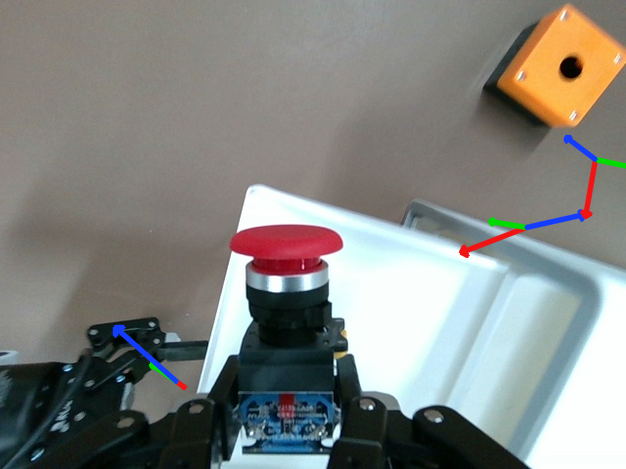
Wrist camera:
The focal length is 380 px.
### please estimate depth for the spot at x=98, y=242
435 mm.

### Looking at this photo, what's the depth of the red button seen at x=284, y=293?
133 mm.

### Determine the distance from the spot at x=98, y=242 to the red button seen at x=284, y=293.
385 mm.

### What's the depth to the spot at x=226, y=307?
287 mm.

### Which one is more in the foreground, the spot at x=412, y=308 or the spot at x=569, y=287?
The spot at x=569, y=287.

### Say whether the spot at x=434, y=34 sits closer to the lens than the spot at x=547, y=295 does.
Nope.

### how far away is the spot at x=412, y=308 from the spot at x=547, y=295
95 mm.

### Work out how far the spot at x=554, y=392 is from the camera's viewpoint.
171 mm.

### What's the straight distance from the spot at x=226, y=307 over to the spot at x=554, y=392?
212 mm.

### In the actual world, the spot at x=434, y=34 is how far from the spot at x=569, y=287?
310 mm.

